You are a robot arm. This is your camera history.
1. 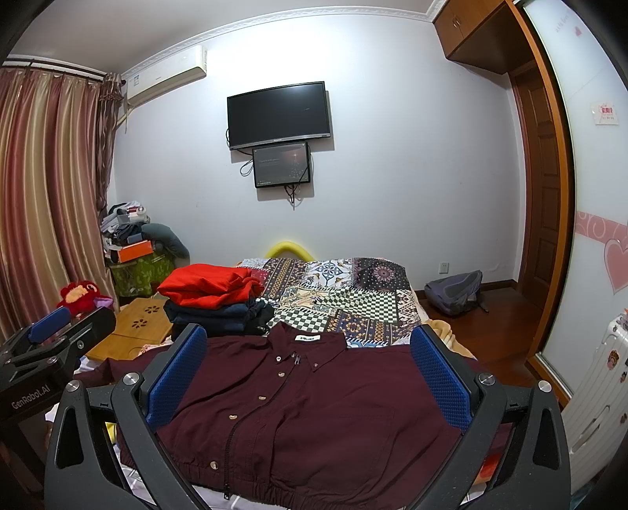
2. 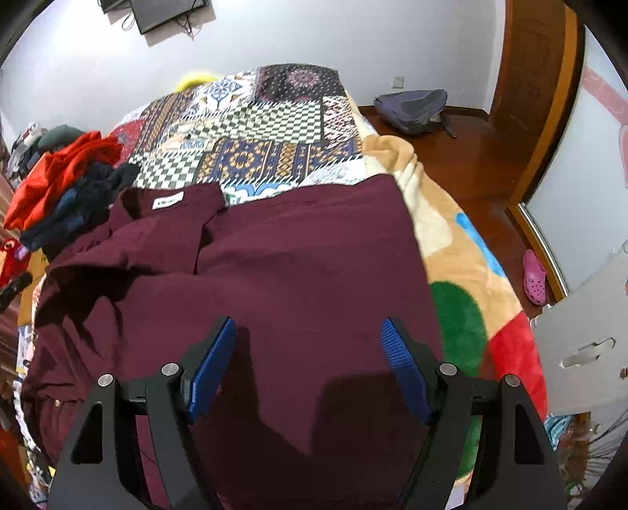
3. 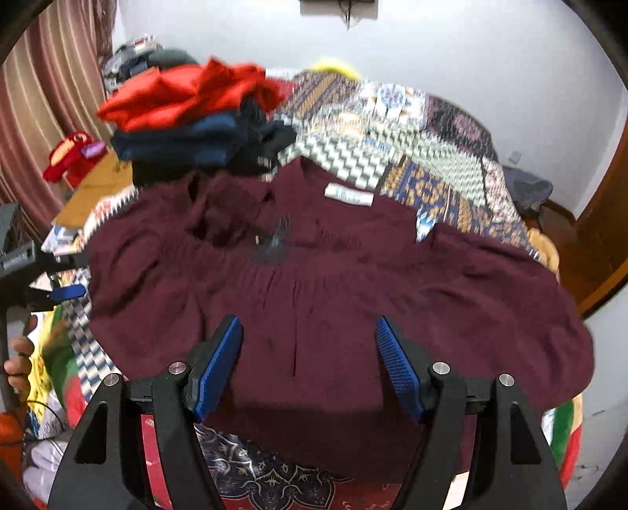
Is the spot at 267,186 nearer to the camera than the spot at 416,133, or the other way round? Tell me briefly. It looks like the spot at 267,186 is nearer.
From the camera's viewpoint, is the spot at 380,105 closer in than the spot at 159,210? No
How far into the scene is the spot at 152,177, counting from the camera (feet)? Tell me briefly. The spot at 152,177 sits about 1.1 feet away.
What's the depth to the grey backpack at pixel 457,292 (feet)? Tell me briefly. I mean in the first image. Roughly 4.8 feet from the viewpoint.
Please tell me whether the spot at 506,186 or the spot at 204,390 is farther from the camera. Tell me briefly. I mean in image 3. Farther: the spot at 506,186
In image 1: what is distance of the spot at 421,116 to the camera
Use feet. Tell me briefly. Estimated at 4.7 feet.
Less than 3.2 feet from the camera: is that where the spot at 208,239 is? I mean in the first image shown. No
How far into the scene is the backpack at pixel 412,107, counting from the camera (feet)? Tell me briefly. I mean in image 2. It's about 3.5 feet away.
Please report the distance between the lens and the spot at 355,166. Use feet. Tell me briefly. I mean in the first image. Somewhere near 5.2 feet.
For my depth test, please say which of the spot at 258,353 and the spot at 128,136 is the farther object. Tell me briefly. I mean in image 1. The spot at 128,136 is further.
